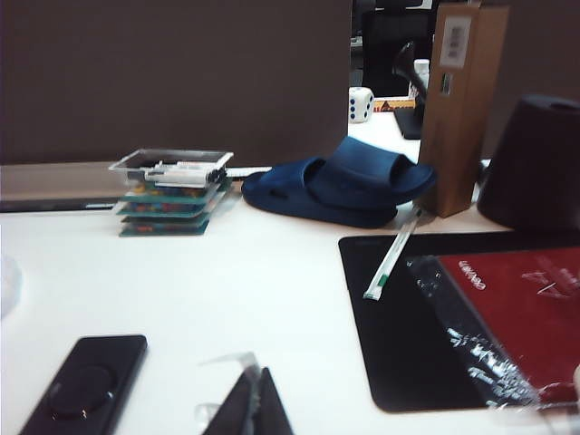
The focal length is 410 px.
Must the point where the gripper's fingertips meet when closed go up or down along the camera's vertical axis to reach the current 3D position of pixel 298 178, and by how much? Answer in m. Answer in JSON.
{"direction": "up", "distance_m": 0.095}

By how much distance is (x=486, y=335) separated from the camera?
40.0 centimetres

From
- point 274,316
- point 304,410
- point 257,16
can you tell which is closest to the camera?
point 304,410

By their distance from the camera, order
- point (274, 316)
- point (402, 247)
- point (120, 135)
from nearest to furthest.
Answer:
point (274, 316), point (402, 247), point (120, 135)

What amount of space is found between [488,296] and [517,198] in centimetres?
20.7

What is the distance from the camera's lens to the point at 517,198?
0.589 m

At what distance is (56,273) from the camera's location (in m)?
0.541

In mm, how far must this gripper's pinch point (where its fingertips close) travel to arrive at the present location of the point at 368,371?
304

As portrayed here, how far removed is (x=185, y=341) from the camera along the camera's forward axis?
0.419 m

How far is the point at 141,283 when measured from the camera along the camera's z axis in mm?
513

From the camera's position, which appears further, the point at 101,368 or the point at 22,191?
the point at 22,191

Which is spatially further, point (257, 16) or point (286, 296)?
point (257, 16)

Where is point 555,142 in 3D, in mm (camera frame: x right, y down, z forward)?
(341, -97, 544)

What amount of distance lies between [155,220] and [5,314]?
0.750 ft

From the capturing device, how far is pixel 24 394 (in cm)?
36.6

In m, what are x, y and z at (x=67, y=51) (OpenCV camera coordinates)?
(-0.387, -0.281, 0.704)

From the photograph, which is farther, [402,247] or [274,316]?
[402,247]

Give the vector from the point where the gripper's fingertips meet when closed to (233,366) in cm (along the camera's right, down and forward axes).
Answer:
(-4.9, 10.4, 29.1)

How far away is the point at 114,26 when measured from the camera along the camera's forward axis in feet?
2.252

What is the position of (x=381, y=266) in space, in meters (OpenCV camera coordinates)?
(0.107, 0.063, 0.509)

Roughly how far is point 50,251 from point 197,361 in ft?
1.109

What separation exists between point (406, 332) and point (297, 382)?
122mm

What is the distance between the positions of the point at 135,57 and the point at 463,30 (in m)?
0.522

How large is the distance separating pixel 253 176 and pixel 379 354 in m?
0.432

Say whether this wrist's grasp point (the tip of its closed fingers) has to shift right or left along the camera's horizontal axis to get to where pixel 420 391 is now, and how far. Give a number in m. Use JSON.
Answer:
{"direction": "right", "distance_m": 0.115}

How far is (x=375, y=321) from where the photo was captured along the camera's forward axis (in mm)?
430

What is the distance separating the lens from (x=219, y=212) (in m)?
0.688
